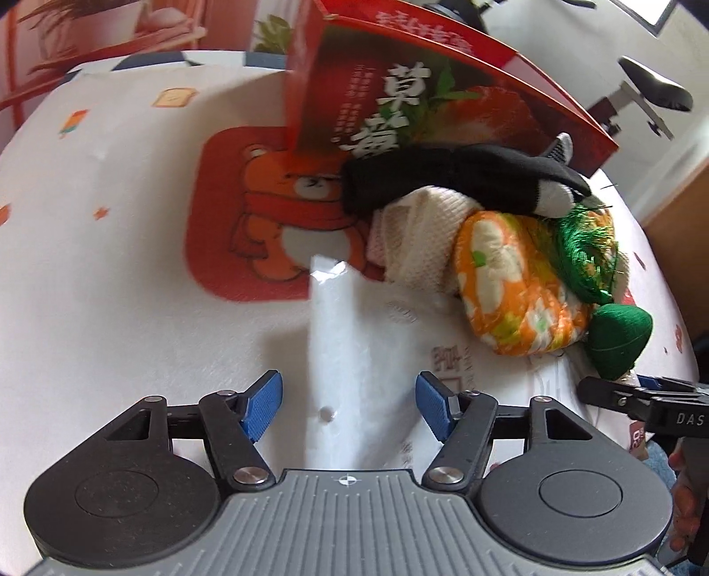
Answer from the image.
Prompt: Can you tell how far the point at 628,326 is from the camera?
Response: Approximately 17.5 centimeters

Prompt: the point at 125,140 further from lens than the point at 493,365
Write 1 for yes and 0 for no.
Response: 1

Prompt: I want to know how far the point at 401,359 is from the camera.
Response: Approximately 16.2 centimeters

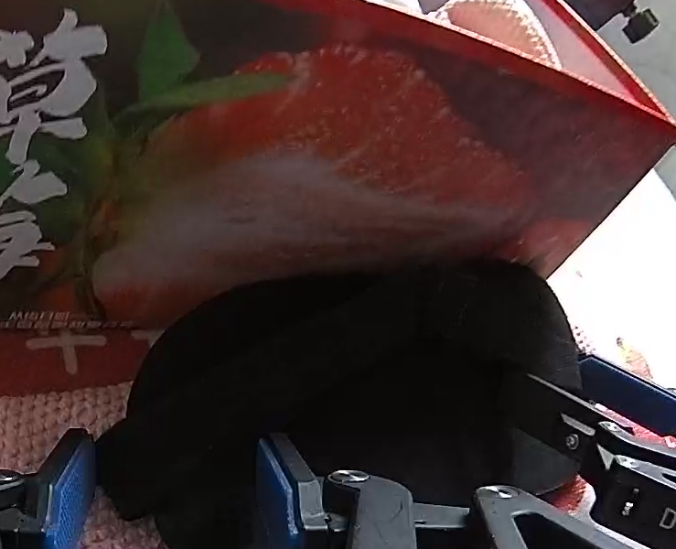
Prompt: Can you tell how far the point at 359,80 is from the camera?
Response: Approximately 16.6 centimeters

Prompt: I want to know how far the point at 177,415 is from the camera.
Response: Approximately 16.2 centimeters

